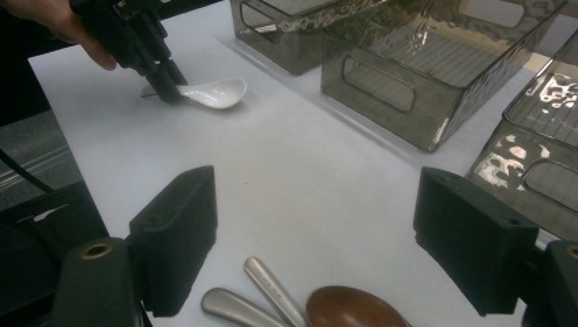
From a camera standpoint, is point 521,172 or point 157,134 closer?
point 521,172

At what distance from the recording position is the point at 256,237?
239 millimetres

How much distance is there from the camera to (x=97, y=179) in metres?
0.28

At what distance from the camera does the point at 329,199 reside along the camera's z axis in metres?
0.26

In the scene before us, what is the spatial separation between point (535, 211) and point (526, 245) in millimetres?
215

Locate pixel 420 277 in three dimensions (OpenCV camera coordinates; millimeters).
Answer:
(97, 82, 215)

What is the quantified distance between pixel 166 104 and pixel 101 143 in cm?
8.4

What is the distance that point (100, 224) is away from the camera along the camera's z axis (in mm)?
272

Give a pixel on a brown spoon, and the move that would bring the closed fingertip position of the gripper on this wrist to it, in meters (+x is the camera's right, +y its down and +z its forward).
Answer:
(355, 309), offset (0.033, 0.082, 0.071)

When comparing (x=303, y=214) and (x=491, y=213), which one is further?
(x=303, y=214)

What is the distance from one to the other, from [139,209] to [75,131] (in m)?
0.15

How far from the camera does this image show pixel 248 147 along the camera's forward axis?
304 mm

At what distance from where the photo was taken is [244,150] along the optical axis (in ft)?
0.99

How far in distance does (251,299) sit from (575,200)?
0.912ft

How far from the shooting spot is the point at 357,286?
212mm

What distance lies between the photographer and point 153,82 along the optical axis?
0.32m

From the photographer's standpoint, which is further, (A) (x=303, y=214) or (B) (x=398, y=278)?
(A) (x=303, y=214)

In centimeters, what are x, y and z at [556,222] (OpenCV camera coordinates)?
(20.2, 4.3, 22.1)
